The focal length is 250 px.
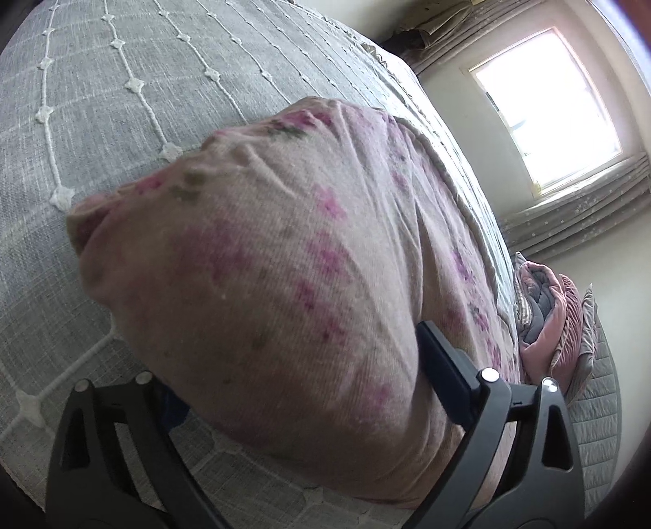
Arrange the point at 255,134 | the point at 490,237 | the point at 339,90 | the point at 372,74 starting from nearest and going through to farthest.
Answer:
the point at 255,134 → the point at 339,90 → the point at 372,74 → the point at 490,237

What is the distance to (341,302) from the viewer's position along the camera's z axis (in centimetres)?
6.5

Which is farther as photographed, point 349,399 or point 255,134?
point 255,134

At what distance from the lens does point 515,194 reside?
1722 millimetres

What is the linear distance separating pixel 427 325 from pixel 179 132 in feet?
0.54

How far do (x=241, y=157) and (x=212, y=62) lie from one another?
0.17m

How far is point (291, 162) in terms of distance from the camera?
0.251 ft

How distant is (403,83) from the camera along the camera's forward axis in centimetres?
71.3

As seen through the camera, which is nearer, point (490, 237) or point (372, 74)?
point (372, 74)

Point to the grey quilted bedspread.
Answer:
(122, 81)

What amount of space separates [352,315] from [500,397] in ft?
0.19

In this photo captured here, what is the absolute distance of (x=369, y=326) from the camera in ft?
0.22

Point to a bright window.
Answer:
(545,113)

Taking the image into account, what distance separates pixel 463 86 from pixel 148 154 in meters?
2.44

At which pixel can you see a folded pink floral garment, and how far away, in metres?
(285, 264), 0.062 metres

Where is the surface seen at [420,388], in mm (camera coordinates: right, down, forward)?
(40, 50, 81)

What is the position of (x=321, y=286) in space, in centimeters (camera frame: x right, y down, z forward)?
(0.1, 0.7, 6.4)

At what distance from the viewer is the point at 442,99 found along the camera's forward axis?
5.514 ft

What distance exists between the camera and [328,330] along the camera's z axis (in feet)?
0.20

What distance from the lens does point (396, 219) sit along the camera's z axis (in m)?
0.11
